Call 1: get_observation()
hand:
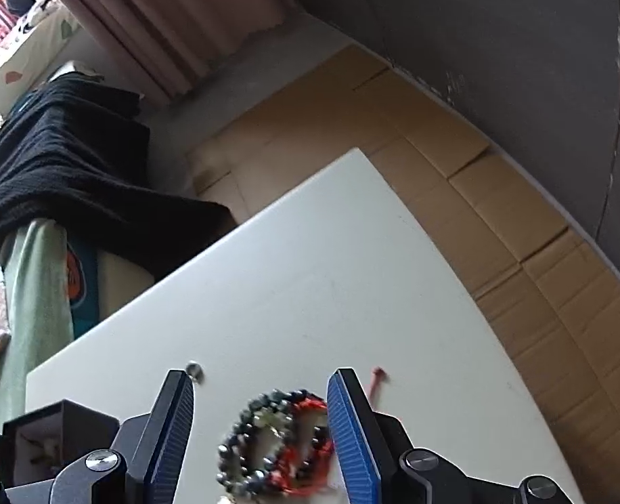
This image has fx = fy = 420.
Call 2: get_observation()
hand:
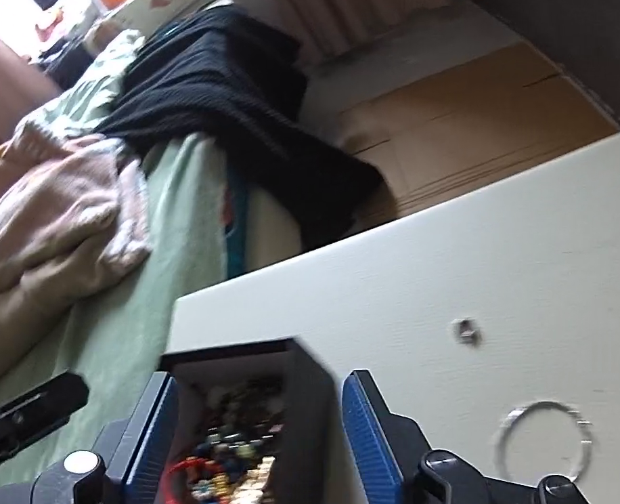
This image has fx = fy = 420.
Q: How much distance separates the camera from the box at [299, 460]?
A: roughly 19.3 cm
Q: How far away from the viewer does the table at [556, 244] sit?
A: roughly 23.4 cm
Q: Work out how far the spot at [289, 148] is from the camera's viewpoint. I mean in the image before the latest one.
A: roughly 109.7 cm
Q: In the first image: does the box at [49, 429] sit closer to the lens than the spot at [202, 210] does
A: yes
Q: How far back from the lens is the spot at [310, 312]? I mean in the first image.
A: roughly 27.8 cm
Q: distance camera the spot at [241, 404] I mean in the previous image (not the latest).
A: roughly 26.4 cm
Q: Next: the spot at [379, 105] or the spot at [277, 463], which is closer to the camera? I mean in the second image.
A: the spot at [277, 463]
